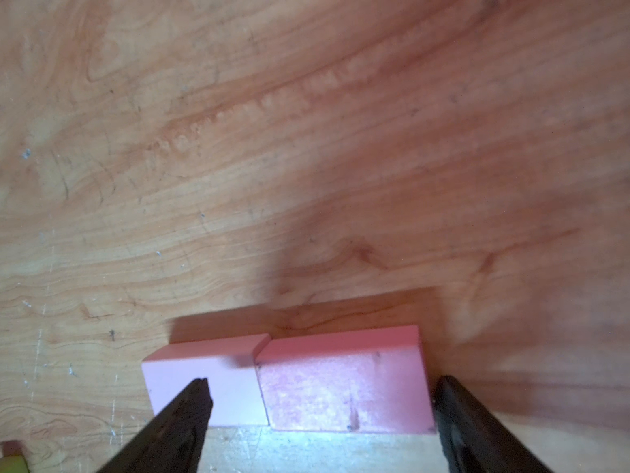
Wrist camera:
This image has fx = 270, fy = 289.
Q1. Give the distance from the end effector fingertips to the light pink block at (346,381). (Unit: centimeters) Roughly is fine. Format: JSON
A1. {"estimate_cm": 1}

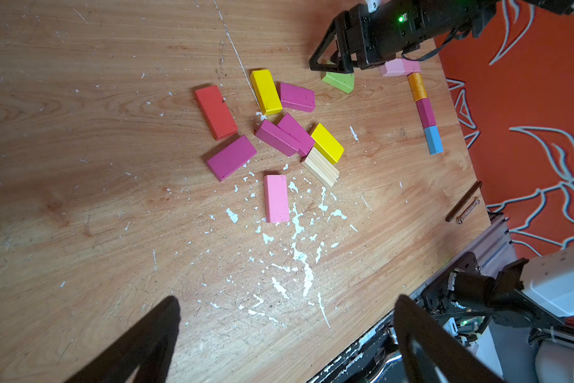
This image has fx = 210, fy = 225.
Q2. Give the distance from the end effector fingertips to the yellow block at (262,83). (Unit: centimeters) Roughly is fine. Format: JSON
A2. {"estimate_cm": 28}

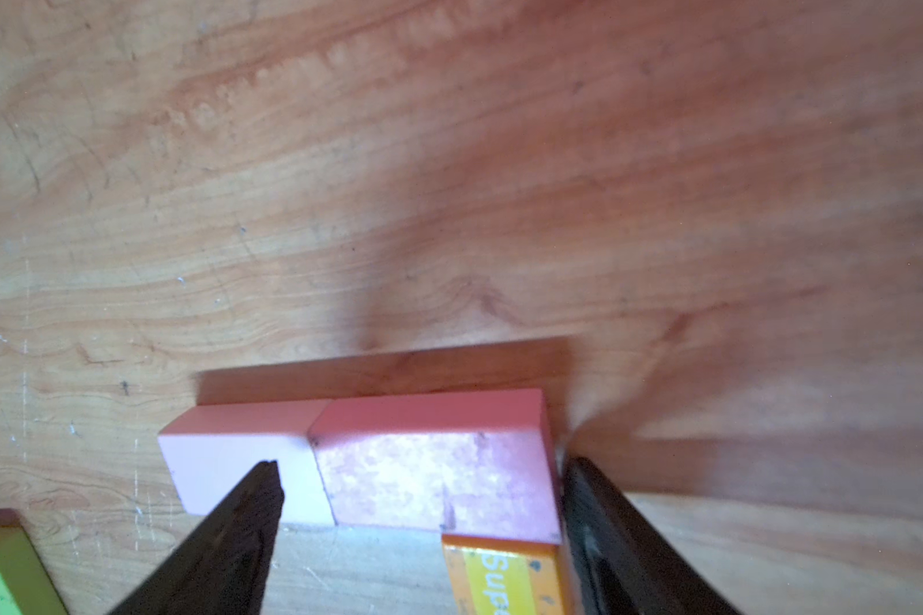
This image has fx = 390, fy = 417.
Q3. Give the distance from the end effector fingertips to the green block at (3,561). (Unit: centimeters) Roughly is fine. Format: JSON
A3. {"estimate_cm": 26}

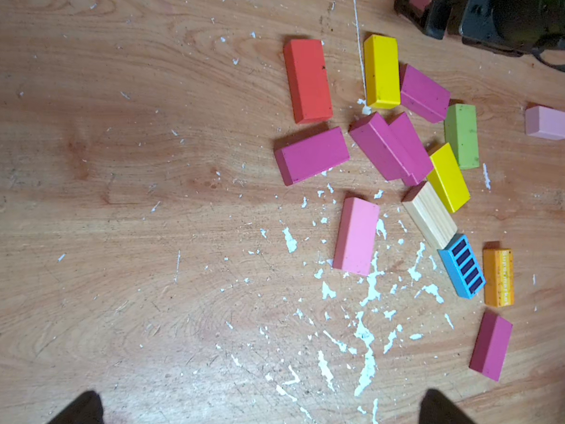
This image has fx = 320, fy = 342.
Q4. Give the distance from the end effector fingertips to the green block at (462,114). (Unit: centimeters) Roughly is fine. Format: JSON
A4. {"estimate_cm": 34}

